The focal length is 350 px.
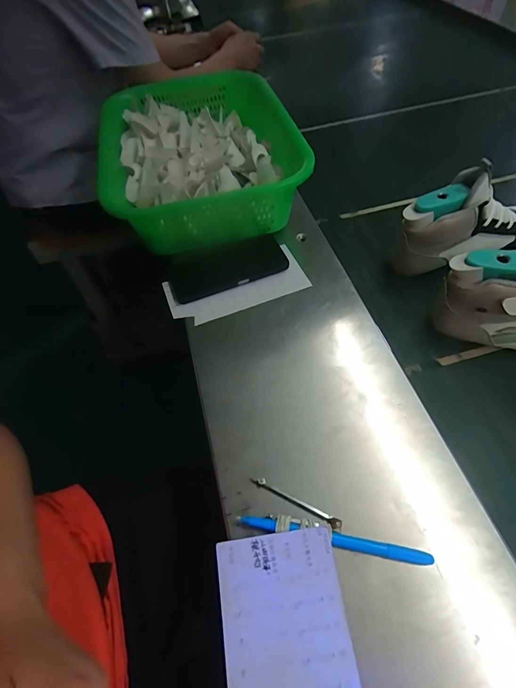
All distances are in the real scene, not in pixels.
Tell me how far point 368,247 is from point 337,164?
36.7cm

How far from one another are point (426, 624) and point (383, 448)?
141 millimetres

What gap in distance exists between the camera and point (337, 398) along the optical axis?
1.284ft

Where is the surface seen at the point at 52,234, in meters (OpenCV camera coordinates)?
(-0.513, -0.275, 0.867)

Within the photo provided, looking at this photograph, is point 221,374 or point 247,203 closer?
point 221,374

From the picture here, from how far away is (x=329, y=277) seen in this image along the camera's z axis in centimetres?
49.8

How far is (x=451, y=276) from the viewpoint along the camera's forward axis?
0.412 metres

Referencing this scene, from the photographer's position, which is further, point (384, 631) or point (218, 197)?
point (218, 197)

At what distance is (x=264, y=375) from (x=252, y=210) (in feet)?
0.773

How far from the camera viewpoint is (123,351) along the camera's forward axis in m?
1.279

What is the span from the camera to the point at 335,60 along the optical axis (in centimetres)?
100.3

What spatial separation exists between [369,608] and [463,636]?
0.235ft

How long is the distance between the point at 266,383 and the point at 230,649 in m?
0.239

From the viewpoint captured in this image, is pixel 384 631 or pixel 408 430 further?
pixel 408 430

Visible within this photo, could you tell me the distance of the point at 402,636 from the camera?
0.897 ft

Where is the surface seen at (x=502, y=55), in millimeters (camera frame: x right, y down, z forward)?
(1001, -1182, 1422)

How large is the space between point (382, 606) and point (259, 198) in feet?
1.504

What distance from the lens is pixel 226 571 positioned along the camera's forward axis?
297 mm

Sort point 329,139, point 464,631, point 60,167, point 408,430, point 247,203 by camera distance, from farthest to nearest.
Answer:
point 329,139
point 60,167
point 247,203
point 408,430
point 464,631

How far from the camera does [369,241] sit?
638mm

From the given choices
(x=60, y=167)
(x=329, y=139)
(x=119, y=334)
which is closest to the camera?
(x=60, y=167)

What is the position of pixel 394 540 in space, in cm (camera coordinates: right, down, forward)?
(12.2, 17.6, 31.1)

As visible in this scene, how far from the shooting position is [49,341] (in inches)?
46.21
